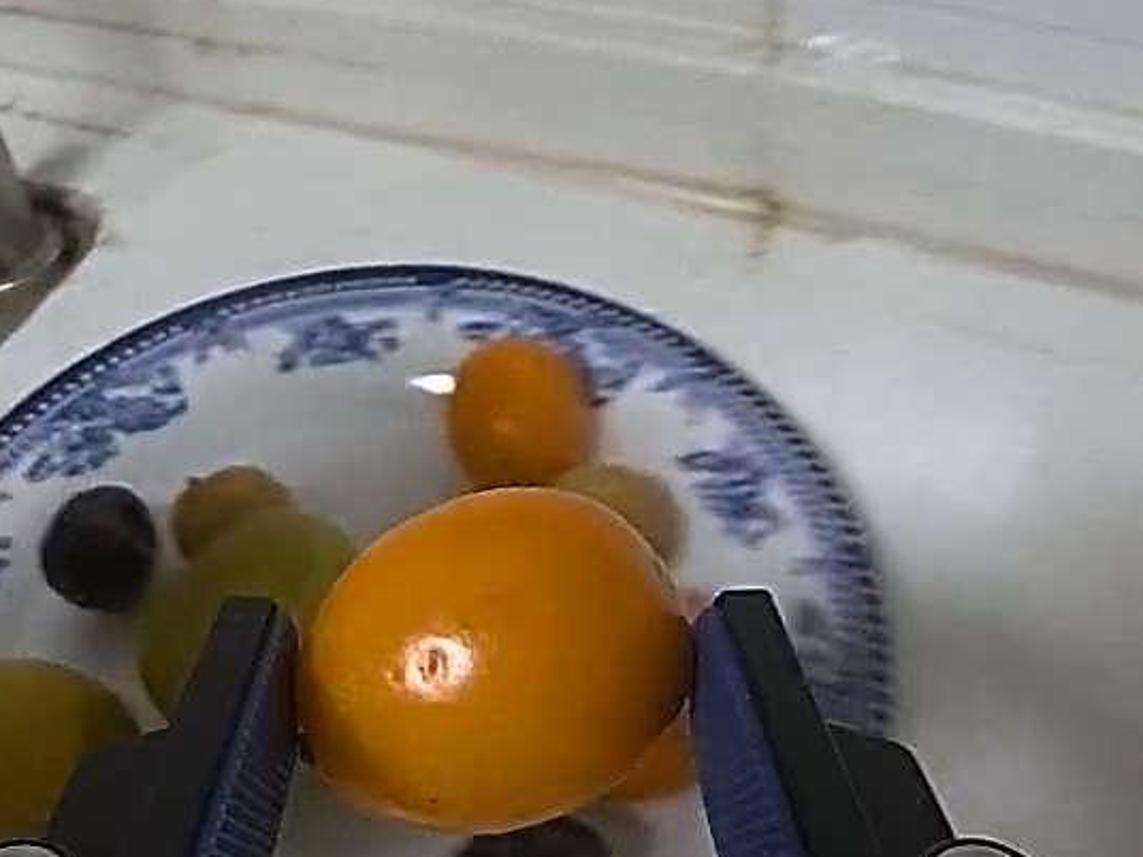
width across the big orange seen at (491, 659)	1.5 inches.
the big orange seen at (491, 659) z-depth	4.4 inches.
